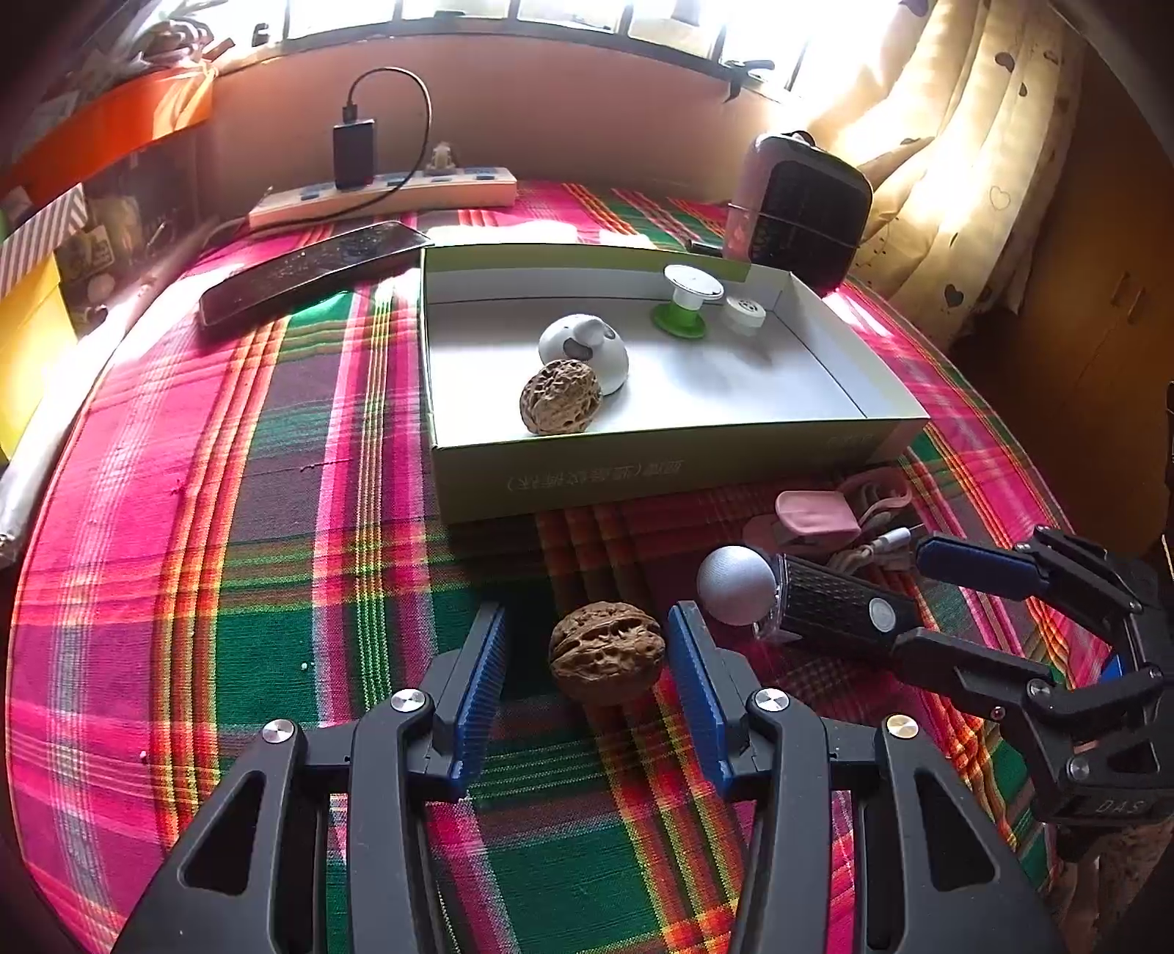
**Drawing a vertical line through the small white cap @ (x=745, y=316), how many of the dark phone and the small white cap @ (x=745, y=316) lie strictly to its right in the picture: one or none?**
None

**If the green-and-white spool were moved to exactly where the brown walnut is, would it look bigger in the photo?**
Yes

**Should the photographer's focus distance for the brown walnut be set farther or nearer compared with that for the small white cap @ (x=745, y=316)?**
Nearer

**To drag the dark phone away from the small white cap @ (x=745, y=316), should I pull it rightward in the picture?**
No

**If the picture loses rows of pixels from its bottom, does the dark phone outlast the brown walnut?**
Yes

